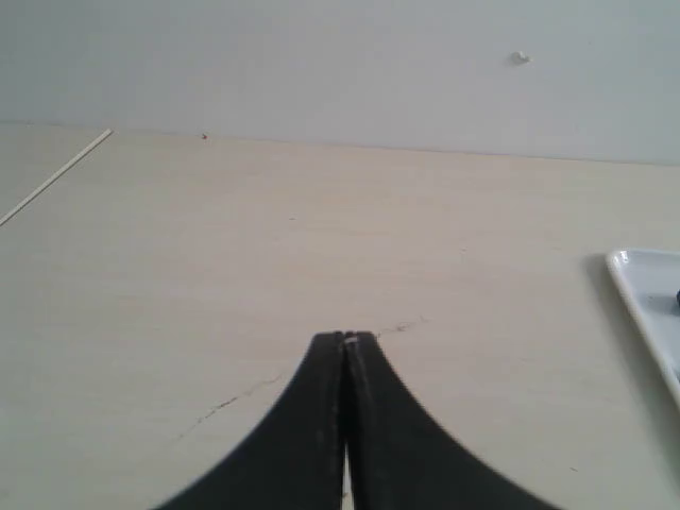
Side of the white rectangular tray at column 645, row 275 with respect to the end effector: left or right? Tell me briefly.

Right, as far as I can tell.

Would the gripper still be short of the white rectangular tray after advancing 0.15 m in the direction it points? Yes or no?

yes

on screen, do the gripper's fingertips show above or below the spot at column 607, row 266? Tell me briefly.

In the photo, the gripper's fingertips are below the spot at column 607, row 266.

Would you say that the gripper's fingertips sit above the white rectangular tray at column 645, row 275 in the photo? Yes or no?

No.

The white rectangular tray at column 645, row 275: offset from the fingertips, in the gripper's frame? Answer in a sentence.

Go 0.265 m to the right, 0.125 m down and 0.315 m forward.

